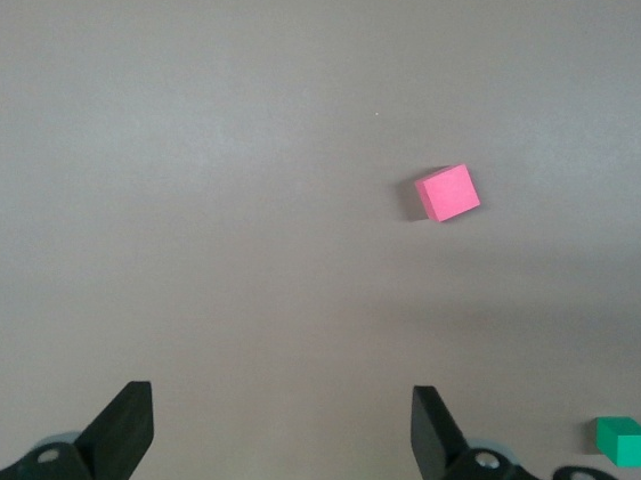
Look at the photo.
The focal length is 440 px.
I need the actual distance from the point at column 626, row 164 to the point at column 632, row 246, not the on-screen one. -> 120 mm
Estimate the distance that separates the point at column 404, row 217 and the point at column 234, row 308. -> 293 mm
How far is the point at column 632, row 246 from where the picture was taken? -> 653 mm
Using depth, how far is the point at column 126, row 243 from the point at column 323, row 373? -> 366 mm
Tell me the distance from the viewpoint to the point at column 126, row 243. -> 672 mm
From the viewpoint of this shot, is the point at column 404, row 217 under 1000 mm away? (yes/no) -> yes
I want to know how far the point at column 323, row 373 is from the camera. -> 691 mm
